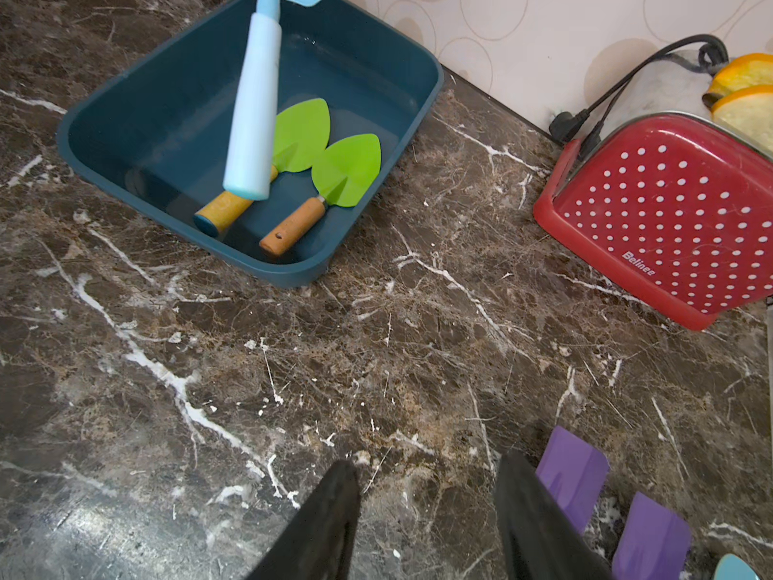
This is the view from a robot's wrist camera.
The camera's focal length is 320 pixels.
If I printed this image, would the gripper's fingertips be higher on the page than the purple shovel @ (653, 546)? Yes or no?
Yes.

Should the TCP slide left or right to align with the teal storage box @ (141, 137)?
Left.

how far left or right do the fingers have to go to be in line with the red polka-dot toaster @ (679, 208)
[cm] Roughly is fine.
26cm to the right.

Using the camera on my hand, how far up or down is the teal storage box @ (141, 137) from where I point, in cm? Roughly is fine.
7cm up.

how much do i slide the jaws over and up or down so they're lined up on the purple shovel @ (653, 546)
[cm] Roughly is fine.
22cm to the right / 26cm down.

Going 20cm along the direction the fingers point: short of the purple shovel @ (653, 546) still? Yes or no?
No.

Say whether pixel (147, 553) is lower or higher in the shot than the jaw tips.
Lower.

